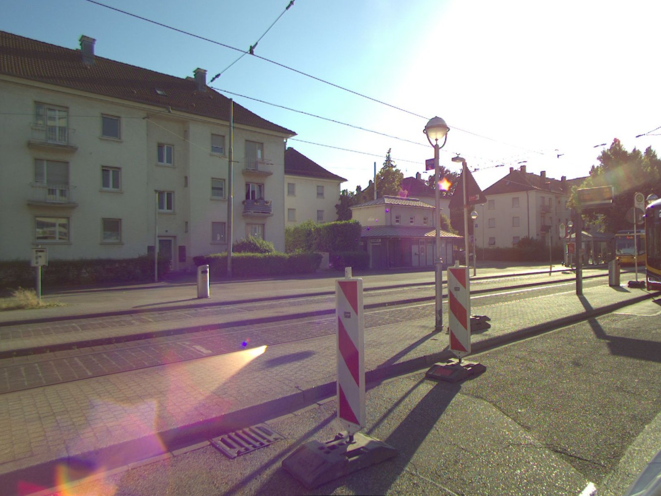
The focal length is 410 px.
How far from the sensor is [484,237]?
65693 millimetres

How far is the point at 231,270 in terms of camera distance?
23950 millimetres

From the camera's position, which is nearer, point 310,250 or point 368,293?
point 368,293

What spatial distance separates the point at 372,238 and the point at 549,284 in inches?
693

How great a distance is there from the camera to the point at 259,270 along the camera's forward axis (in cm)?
2487

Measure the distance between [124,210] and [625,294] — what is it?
2454cm

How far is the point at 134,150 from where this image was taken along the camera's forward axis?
2477cm

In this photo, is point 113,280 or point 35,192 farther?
point 35,192

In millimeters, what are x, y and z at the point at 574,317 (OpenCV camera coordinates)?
(5261, 1443, 8677)

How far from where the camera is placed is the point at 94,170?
23462 mm

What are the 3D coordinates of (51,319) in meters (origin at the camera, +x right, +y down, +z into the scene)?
(-6.68, 1.64, 10.08)

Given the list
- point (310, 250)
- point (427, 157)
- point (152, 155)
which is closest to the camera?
point (427, 157)

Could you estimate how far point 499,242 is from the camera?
6373 cm

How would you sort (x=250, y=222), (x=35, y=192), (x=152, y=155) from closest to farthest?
(x=35, y=192) < (x=152, y=155) < (x=250, y=222)

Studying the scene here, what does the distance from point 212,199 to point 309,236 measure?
9.56m

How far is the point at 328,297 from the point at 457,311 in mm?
5338

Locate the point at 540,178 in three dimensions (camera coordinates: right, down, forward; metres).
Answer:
(34.47, -10.97, 65.94)

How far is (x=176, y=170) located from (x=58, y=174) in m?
6.45

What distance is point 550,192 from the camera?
6173cm

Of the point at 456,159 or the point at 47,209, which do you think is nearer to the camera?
the point at 456,159

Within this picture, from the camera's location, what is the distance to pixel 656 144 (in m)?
54.9

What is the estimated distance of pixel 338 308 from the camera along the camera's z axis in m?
10.6

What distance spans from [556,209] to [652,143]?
14.7m
